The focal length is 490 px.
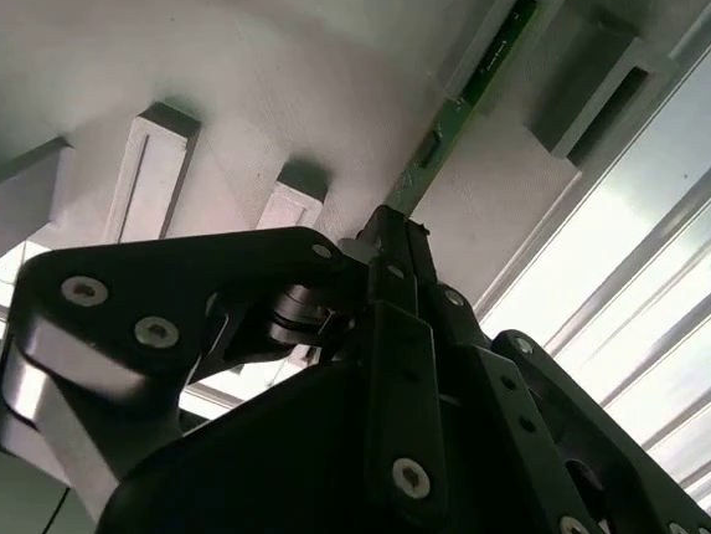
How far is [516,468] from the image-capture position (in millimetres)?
74

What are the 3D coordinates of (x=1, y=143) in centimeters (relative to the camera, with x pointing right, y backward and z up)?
(-12.4, -17.2, 4.3)

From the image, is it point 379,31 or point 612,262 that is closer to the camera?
point 379,31

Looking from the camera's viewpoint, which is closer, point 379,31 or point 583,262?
point 379,31

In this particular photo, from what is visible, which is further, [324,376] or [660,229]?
[660,229]

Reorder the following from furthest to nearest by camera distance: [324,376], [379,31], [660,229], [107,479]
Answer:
[660,229]
[379,31]
[324,376]
[107,479]

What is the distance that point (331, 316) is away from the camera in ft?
0.382

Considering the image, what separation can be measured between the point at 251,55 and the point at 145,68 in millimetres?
34

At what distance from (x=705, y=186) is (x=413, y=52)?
0.116m

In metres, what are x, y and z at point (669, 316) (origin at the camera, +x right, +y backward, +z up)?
(0.131, -0.201, -0.020)

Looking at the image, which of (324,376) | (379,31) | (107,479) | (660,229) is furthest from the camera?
(660,229)

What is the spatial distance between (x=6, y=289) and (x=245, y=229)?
0.119 metres

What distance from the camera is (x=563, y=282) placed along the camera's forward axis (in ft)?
0.641

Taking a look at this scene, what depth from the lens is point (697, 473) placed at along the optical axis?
0.252 metres

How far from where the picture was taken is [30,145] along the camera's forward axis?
17.1 cm

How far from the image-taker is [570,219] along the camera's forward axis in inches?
7.10

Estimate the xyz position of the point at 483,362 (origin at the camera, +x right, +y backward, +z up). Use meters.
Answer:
(0.026, -0.098, -0.019)

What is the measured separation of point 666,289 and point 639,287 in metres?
0.011

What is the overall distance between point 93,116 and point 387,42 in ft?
0.328

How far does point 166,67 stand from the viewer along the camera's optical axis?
15.4 cm

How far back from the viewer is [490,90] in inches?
5.26

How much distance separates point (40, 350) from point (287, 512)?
42 millimetres

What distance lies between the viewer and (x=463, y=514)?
72mm
